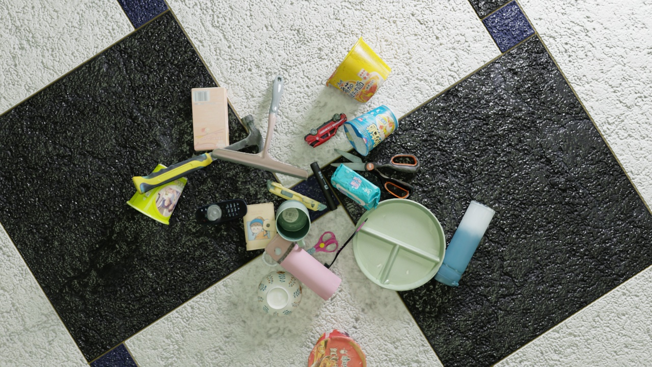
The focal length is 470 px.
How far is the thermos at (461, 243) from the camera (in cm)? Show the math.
Edges: (484, 205), (443, 283)
Physical size across the view ≈ 22.0 cm
Size in the image = sqrt((484 - 443)^2 + (283 - 205)^2) = 88 px
Depth = focal length * physical size / size in the image = 470 * 22.0 / 88 = 117.5 cm
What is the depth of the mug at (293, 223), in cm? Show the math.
Edges: (299, 201), (299, 246)
Physical size across the view ≈ 10.9 cm
Size in the image = 246 - 201 = 45 px
Depth = focal length * physical size / size in the image = 470 * 10.9 / 45 = 113.8 cm
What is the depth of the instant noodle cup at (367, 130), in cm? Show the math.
Edges: (350, 142), (389, 108)
Physical size across the view ≈ 12.9 cm
Size in the image = sqrt((389 - 350)^2 + (142 - 108)^2) = 52 px
Depth = focal length * physical size / size in the image = 470 * 12.9 / 52 = 116.6 cm
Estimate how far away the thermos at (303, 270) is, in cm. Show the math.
Edges: (270, 240), (336, 291)
Physical size across the view ≈ 20.4 cm
Size in the image = sqrt((336 - 270)^2 + (291 - 240)^2) = 83 px
Depth = focal length * physical size / size in the image = 470 * 20.4 / 83 = 115.5 cm
